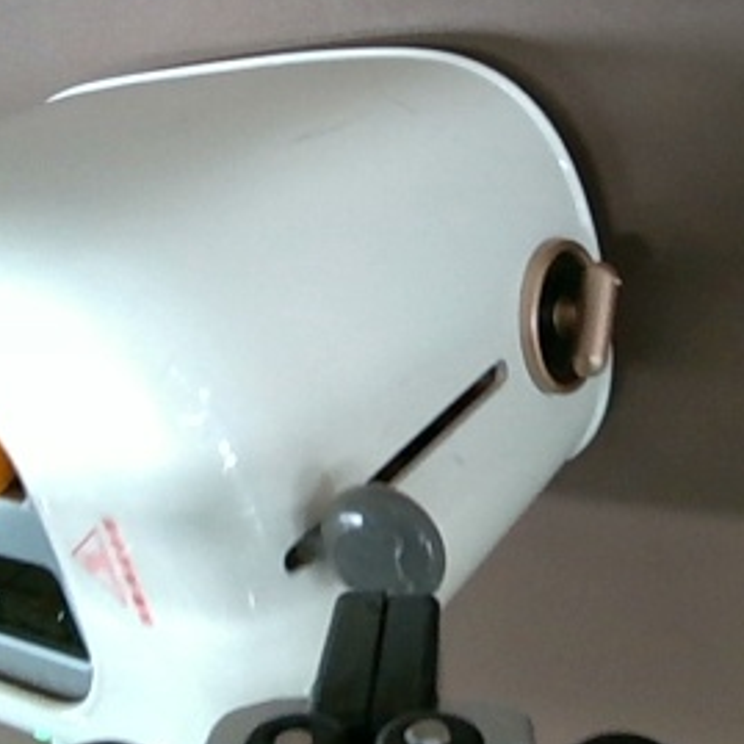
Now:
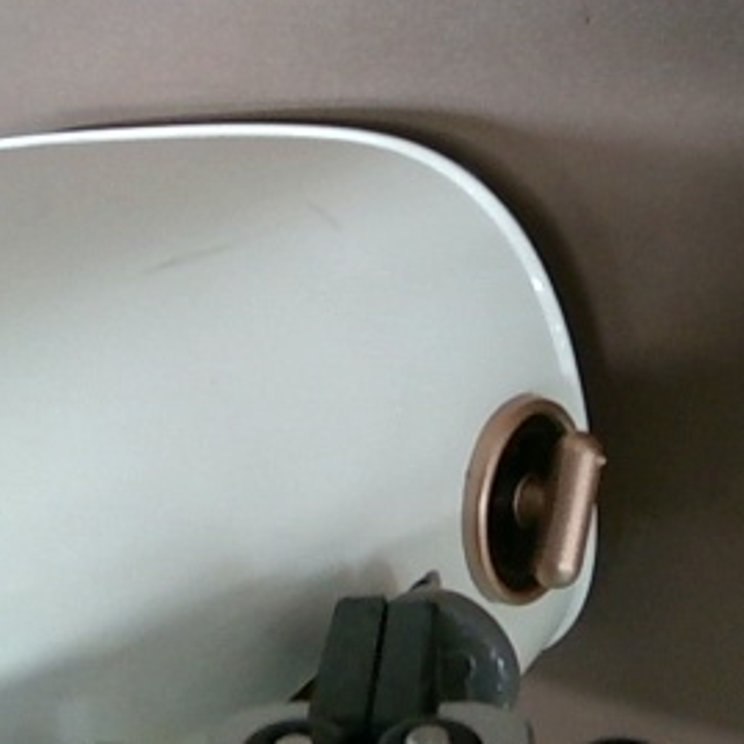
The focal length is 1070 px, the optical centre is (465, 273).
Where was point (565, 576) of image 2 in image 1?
[596, 367]
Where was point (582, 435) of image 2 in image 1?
[600, 264]
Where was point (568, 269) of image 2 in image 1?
[579, 151]
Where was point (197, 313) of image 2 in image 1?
[327, 173]
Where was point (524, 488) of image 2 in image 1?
[560, 307]
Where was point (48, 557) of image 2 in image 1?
[260, 325]
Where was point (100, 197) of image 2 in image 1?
[224, 105]
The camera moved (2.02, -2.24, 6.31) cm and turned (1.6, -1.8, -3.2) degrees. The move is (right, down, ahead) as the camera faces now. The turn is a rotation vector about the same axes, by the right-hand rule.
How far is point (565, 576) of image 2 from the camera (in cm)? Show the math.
In image 1: (596, 367)
Lens distortion: small
Without the rotation = (596, 367) rotated by (-1.6, 1.8, 3.2) degrees = (624, 406)
Parallax in y = 406 - 576 = -170 px
Pixels from centre = 406 - 273 = 133 px
Depth = (focal length * move down - pixels from centre * move ahead) / parallax = (1070 * (-2.24) - 133 * 6.31) / (-170) = (-2396.8 - 839.23) / (-170) = -3236.03 / (-170) = 19.0 cm
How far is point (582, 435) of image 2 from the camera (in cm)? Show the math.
In image 1: (600, 264)
Lens distortion: small
Without the rotation = (600, 264) rotated by (-1.6, 1.8, 3.2) degrees = (634, 302)
Parallax in y = 302 - 435 = -133 px
Pixels from centre = 302 - 273 = 29 px
Depth = (focal length * move down - pixels from centre * move ahead) / parallax = (1070 * (-2.24) - 29 * 6.31) / (-133) = (-2396.8 - 182.99) / (-133) = -2579.79 / (-133) = 19.4 cm
